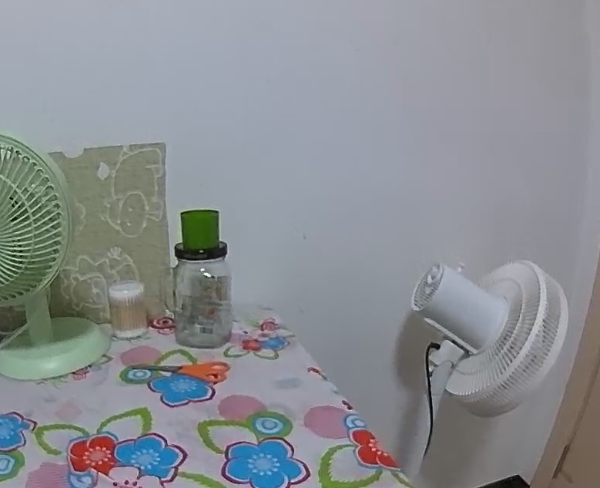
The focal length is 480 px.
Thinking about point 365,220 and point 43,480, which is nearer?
point 43,480

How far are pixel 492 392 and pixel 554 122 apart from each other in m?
0.648

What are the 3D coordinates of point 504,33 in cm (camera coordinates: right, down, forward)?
(43.9, -46.1, 86.8)

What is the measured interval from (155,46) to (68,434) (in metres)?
0.557

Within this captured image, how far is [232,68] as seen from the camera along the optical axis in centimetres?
70.7

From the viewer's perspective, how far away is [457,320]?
0.746m

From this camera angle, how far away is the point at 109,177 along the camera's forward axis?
67.5 cm

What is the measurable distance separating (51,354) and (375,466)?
0.430 meters

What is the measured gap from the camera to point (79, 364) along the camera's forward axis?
0.556 metres

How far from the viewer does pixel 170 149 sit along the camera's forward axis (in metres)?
0.700

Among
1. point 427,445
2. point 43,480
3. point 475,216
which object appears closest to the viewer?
point 43,480

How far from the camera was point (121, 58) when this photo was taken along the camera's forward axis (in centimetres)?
64.3

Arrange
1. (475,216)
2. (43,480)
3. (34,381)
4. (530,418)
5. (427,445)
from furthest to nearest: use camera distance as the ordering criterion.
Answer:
(530,418) → (475,216) → (427,445) → (34,381) → (43,480)

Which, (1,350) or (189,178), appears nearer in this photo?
(1,350)

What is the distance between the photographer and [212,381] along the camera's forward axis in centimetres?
54.4

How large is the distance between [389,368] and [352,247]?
277 mm

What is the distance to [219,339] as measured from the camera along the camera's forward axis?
0.637 metres

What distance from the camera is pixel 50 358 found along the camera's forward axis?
1.764 ft

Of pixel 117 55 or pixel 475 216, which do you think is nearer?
pixel 117 55

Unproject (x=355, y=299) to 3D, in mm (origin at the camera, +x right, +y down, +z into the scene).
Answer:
(103, 99, 872)

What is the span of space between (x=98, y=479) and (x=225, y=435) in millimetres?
135

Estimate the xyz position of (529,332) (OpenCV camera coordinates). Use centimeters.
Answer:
(36.5, 11.5, 67.7)

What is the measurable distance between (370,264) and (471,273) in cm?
25.4
